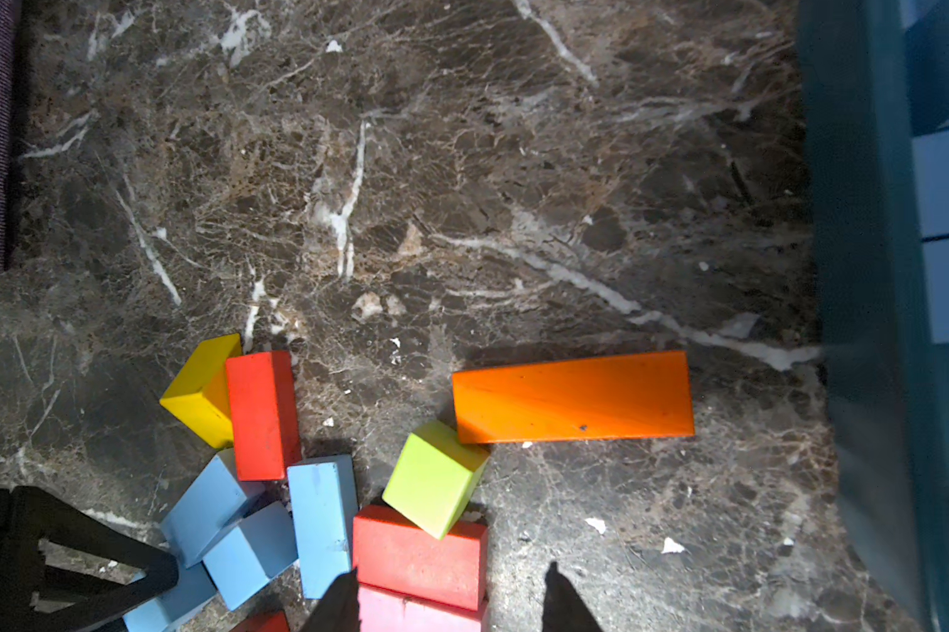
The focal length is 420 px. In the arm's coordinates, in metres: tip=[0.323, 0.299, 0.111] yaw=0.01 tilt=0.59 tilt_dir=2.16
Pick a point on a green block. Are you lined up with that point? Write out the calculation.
Green block: pixel (437, 472)
Going straight down, the gripper lands at: (523, 477)
Error right in the picture ≈ -0.028 m
Error up in the picture ≈ 0.007 m
Picture right, in the arm's axes = (cos(yaw), sin(yaw)) = (cos(0.01), sin(0.01)) = (1.000, 0.010)
Picture up, in the arm's axes = (-sin(yaw), cos(yaw)) = (-0.010, 1.000)
Move = error right · picture right + error up · picture up = -0.028 · (1.000, 0.010) + 0.007 · (-0.010, 1.000) = (-0.028, 0.007) m
Goal = tip + move = (0.323, 0.299) + (-0.028, 0.007) = (0.295, 0.306) m
Distance to move = √((-0.028)² + 0.007²) = 0.029 m
Lined up (within 0.02 m)? 0.029 ≥ 0.02, so no
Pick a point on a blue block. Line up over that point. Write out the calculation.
Blue block: pixel (324, 508)
Going straight down, the gripper lands at: (523, 477)
Error right in the picture ≈ -0.091 m
Error up in the picture ≈ -0.018 m
Picture right, in the arm's axes = (cos(yaw), sin(yaw)) = (cos(0.01), sin(0.01)) = (1.000, 0.010)
Picture up, in the arm's axes = (-sin(yaw), cos(yaw)) = (-0.010, 1.000)
Move = error right · picture right + error up · picture up = -0.091 · (1.000, 0.010) + (-0.018) · (-0.010, 1.000) = (-0.091, -0.019) m
Goal = tip + move = (0.323, 0.299) + (-0.091, -0.019) = (0.232, 0.280) m
Distance to move = √((-0.091)² + (-0.019)²) = 0.093 m
Lined up already (within 0.02 m)? 0.093 ≥ 0.02, so no
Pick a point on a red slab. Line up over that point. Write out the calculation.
Red slab: pixel (257, 375)
Going straight down, the gripper lands at: (523, 477)
Error right in the picture ≈ -0.129 m
Error up in the picture ≈ 0.039 m
Picture right, in the arm's axes = (cos(yaw), sin(yaw)) = (cos(0.01), sin(0.01)) = (1.000, 0.010)
Picture up, in the arm's axes = (-sin(yaw), cos(yaw)) = (-0.010, 1.000)
Move = error right · picture right + error up · picture up = -0.129 · (1.000, 0.010) + 0.039 · (-0.010, 1.000) = (-0.129, 0.038) m
Goal = tip + move = (0.323, 0.299) + (-0.129, 0.038) = (0.194, 0.337) m
Distance to move = √((-0.129)² + 0.038²) = 0.134 m
Lined up already (within 0.02 m)? 0.134 ≥ 0.02, so no
